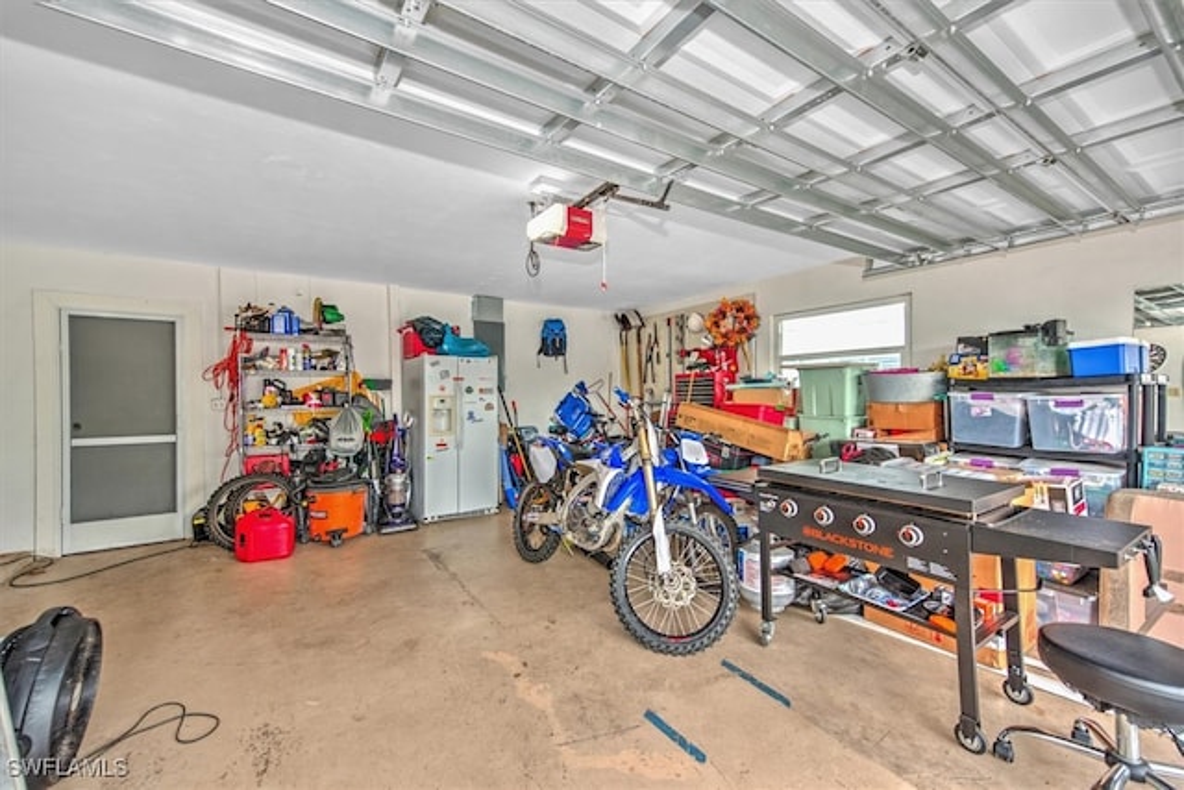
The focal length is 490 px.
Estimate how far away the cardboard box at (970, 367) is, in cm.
324.6
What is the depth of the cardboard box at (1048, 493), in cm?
254.5
